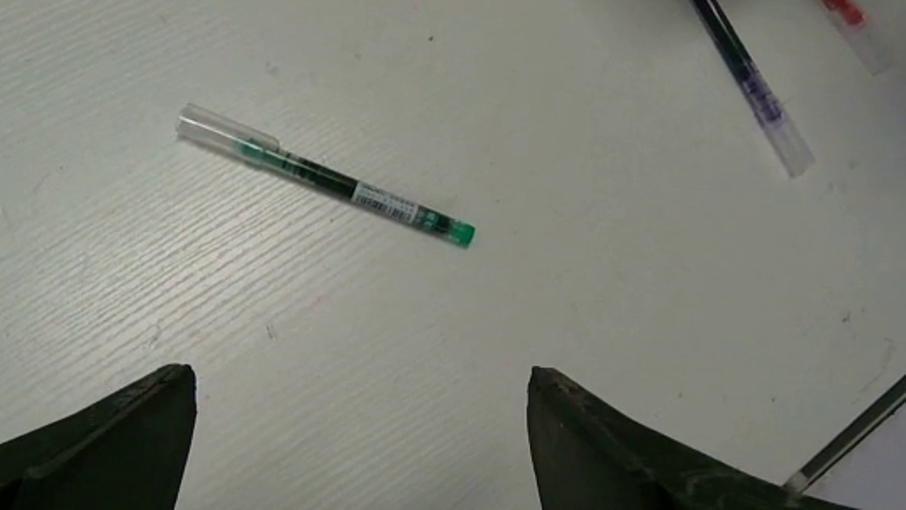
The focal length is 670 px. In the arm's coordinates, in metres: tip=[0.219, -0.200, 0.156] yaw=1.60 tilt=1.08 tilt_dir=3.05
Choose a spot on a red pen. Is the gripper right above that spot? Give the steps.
Red pen: pixel (847, 16)
Spot straight below the gripper: (298, 404)
Offset right in the picture: about 0.303 m
Offset up in the picture: about 0.219 m
Picture right, in the arm's axes = (cos(yaw), sin(yaw)) = (cos(1.60), sin(1.60)) = (-0.029, 1.000)
Picture up, in the arm's axes = (-sin(yaw), cos(yaw)) = (-1.000, -0.029)
Move = offset right * picture right + offset up * picture up = 0.303 * (-0.029, 1.000) + 0.219 * (-1.000, -0.029) = (-0.228, 0.297) m
New position = tip + move = (0.219, -0.200) + (-0.228, 0.297) = (-0.009, 0.097) m
Length of the move = sqrt((-0.228)^2 + 0.297^2) = 0.374 m
Lined up (within 0.02 m)? 0.374 >= 0.02, so no
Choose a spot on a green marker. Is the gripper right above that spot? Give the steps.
Green marker: pixel (219, 134)
Spot straight below the gripper: (298, 404)
Offset right in the picture: about -0.040 m
Offset up in the picture: about 0.118 m
Picture right, in the arm's axes = (cos(yaw), sin(yaw)) = (cos(1.60), sin(1.60)) = (-0.029, 1.000)
Picture up, in the arm's axes = (-sin(yaw), cos(yaw)) = (-1.000, -0.029)
Move = offset right * picture right + offset up * picture up = -0.040 * (-0.029, 1.000) + 0.118 * (-1.000, -0.029) = (-0.117, -0.043) m
New position = tip + move = (0.219, -0.200) + (-0.117, -0.043) = (0.102, -0.243) m
Length of the move = sqrt((-0.117)^2 + (-0.043)^2) = 0.125 m
Lined up (within 0.02 m)? 0.125 >= 0.02, so no
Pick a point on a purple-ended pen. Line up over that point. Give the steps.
Purple-ended pen: pixel (773, 117)
Spot straight below the gripper: (298, 404)
Offset right in the picture: about 0.250 m
Offset up in the picture: about 0.154 m
Picture right, in the arm's axes = (cos(yaw), sin(yaw)) = (cos(1.60), sin(1.60)) = (-0.029, 1.000)
Picture up, in the arm's axes = (-sin(yaw), cos(yaw)) = (-1.000, -0.029)
Move = offset right * picture right + offset up * picture up = 0.250 * (-0.029, 1.000) + 0.154 * (-1.000, -0.029) = (-0.161, 0.246) m
New position = tip + move = (0.219, -0.200) + (-0.161, 0.246) = (0.058, 0.046) m
Length of the move = sqrt((-0.161)^2 + 0.246^2) = 0.294 m
Lined up already (within 0.02 m)? 0.294 >= 0.02, so no
